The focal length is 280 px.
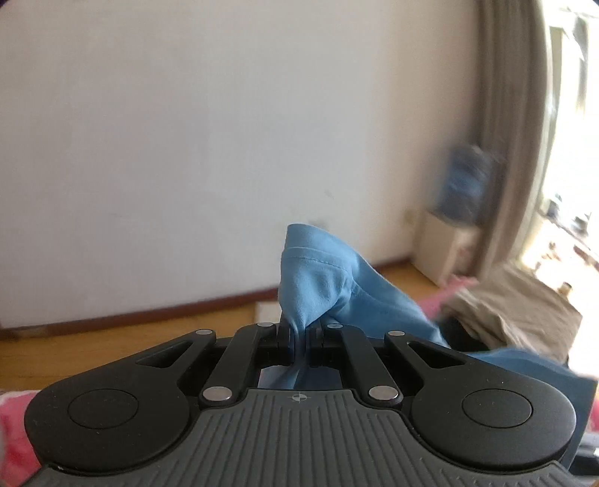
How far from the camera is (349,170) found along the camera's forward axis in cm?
114.0

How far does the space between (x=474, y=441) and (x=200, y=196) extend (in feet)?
3.299

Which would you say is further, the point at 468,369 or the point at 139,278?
the point at 139,278

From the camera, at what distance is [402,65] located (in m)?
0.859

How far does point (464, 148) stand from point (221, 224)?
116.9 centimetres

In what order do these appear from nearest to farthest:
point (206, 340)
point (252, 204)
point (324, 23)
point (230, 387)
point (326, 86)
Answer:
point (230, 387) < point (206, 340) < point (324, 23) < point (326, 86) < point (252, 204)

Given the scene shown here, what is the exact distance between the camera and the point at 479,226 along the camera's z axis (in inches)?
51.74

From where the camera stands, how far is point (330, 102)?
36.39 inches

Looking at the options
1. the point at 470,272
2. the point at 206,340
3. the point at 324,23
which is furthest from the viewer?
the point at 470,272

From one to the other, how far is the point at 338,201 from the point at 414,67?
2.241ft

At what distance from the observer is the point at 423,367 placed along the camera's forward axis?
2.73 inches

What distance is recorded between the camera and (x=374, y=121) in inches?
40.99

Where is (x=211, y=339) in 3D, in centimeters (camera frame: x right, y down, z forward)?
(-3.1, 3.1, 8.7)

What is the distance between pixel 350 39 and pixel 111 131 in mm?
853

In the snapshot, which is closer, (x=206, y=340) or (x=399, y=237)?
(x=206, y=340)

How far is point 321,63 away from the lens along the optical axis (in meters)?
0.775

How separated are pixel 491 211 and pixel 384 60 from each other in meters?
0.953

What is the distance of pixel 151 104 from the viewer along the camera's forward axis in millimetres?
674

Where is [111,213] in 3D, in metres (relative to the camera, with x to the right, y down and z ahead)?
(-0.672, -0.125, 0.807)

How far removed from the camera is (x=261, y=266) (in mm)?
1203

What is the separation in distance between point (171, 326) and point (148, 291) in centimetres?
22.1

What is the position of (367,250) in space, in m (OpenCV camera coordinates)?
(0.343, 0.010, 1.435)

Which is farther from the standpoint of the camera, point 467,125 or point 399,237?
point 399,237
